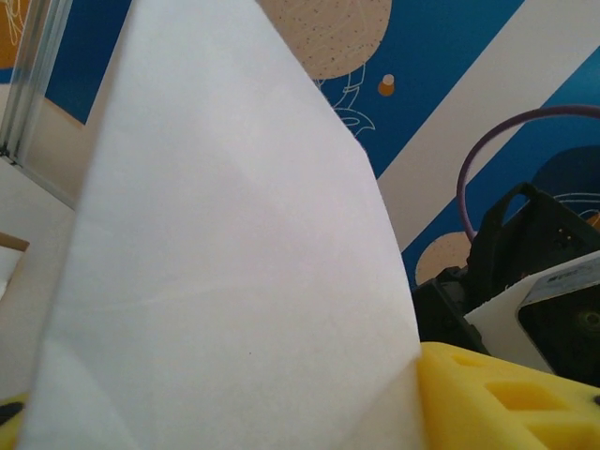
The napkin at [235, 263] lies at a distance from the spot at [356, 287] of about 29 mm.
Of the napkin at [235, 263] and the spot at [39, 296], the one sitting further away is the spot at [39, 296].
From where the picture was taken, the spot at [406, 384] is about 79 mm away.
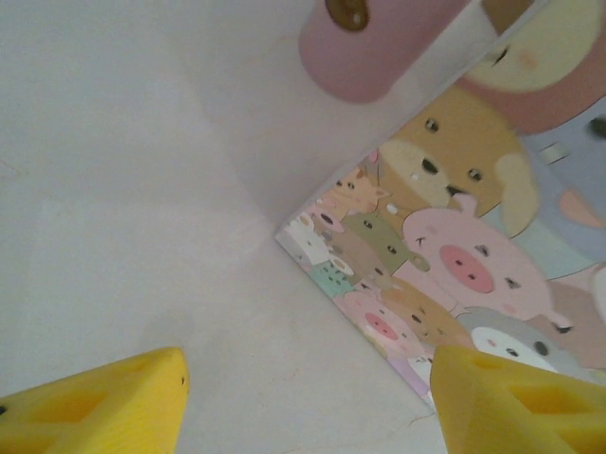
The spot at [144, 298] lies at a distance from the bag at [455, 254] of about 204 mm.
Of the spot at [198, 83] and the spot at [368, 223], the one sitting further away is the spot at [198, 83].
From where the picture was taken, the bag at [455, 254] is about 158 mm away.
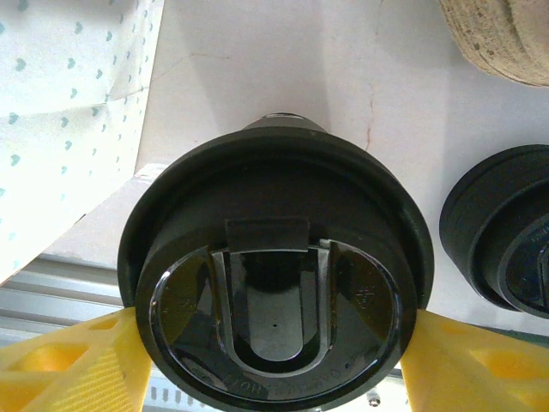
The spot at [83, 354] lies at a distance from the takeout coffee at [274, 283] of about 43 mm.
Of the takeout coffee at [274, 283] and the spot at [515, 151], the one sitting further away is the spot at [515, 151].
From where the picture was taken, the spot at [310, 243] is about 74 mm away.
